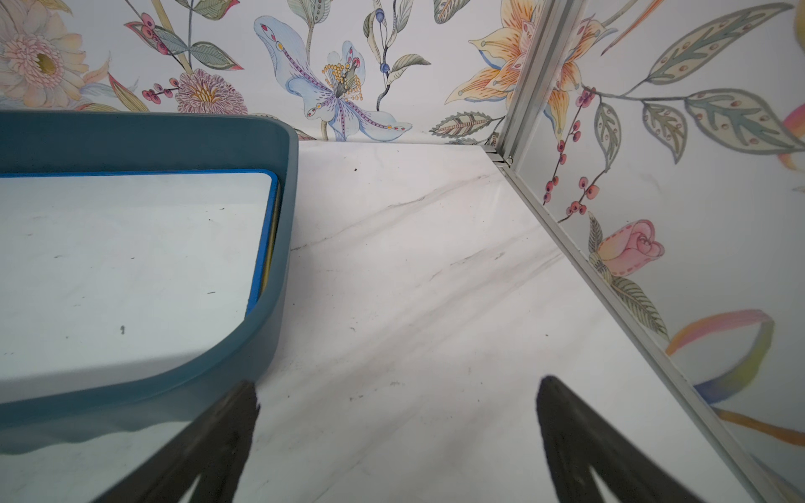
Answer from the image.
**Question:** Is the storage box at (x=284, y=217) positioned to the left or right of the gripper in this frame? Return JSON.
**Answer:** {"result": "left"}

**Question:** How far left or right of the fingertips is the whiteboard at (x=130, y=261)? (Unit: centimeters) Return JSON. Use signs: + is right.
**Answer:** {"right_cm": -19.3}

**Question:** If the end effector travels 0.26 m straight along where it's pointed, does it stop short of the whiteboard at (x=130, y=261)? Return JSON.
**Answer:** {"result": false}

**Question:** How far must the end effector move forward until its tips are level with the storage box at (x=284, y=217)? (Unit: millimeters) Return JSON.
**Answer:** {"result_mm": 104}

